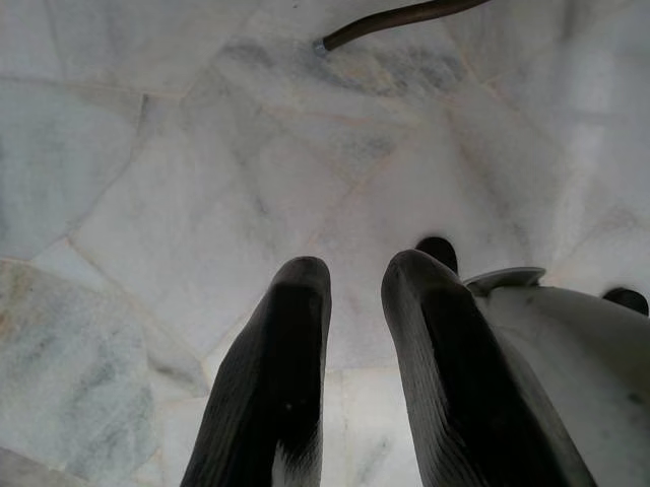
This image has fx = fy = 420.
Input: Estimate how far the pale floor near (152, 153) lies from the point at (321, 57) in the physical scene.
Output: approx. 319 mm
Input: What depth does the camera see the point at (483, 21) at?
Output: approx. 620 mm
Input: Looking at this photo, what's the depth of the pale floor near (152, 153)?
Output: approx. 681 mm
Input: Can you estimate how far the point at (483, 21) is from the point at (556, 271)?
Output: approx. 397 mm
